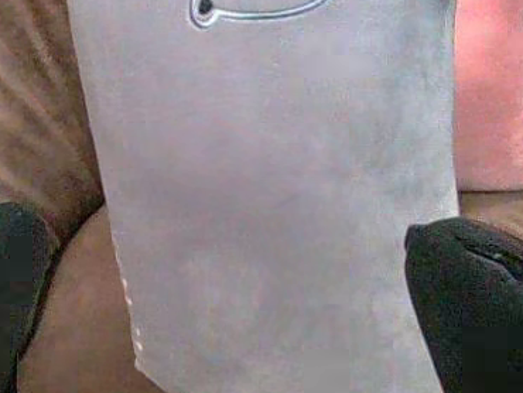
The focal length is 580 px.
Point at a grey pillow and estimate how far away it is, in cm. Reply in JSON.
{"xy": [281, 135], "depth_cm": 30.4}
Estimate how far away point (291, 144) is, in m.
0.30
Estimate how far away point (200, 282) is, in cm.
37.8
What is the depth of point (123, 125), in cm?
36.0
